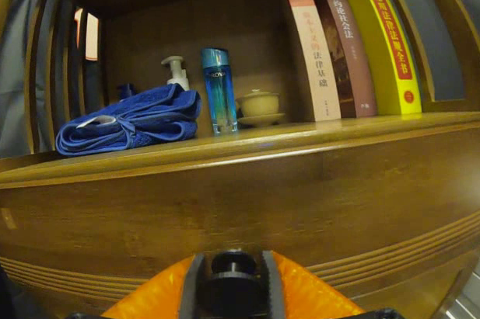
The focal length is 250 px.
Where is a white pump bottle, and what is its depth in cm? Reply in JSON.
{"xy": [176, 74], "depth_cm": 49.4}
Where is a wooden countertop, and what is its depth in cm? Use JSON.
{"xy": [316, 134], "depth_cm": 16.9}
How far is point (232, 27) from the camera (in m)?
0.500
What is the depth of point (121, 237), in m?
0.174
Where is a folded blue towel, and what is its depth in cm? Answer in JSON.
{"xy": [130, 123], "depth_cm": 27.9}
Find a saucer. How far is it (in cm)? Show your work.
Location: (262, 120)
Endpoints: (239, 123), (281, 118)
Size in the image = sqrt((281 - 239)^2 + (123 - 118)^2) = 42 px
Actual size ≈ 8.0 cm
Distance = focal length * actual size / size in the image = 250 * 8.0 / 42 = 47.6 cm
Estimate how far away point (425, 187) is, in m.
0.163
